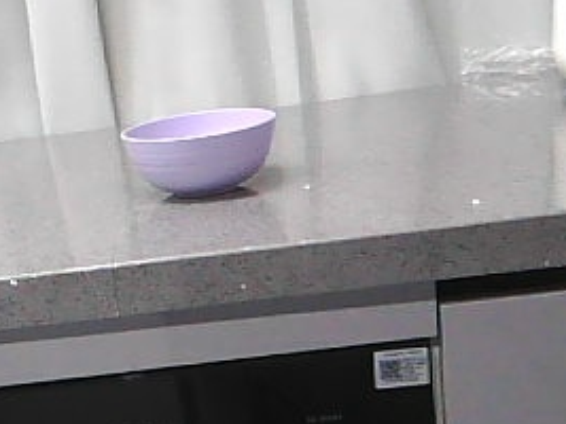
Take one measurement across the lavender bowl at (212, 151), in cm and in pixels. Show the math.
Real span ~ 11.5 cm
Endpoints: (133, 163), (270, 143)
Apparent span = sqrt((270 - 133)**2 + (163 - 143)**2) = 138 px
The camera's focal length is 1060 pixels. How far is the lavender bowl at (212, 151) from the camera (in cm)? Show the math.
Depth = focal length * real span / apparent span = 1060 * 11.5 / 138 = 88.3 cm
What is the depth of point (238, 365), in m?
0.79
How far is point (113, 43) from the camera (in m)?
1.33
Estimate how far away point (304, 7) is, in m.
1.31
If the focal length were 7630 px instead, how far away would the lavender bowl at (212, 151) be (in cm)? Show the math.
Depth = focal length * real span / apparent span = 7630 * 11.5 / 138 = 635.8 cm
